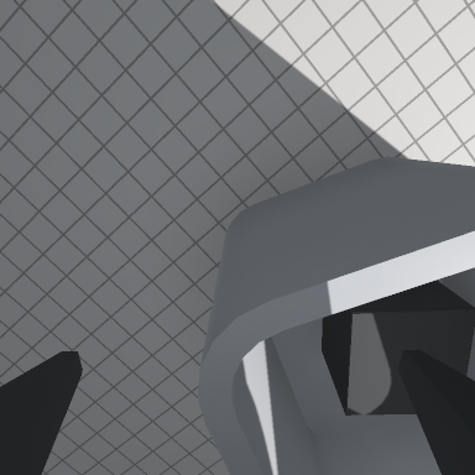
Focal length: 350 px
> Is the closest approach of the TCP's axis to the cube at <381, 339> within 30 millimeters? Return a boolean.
false
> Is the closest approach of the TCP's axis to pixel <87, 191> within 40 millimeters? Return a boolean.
false
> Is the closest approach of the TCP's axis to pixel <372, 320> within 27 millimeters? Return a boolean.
false
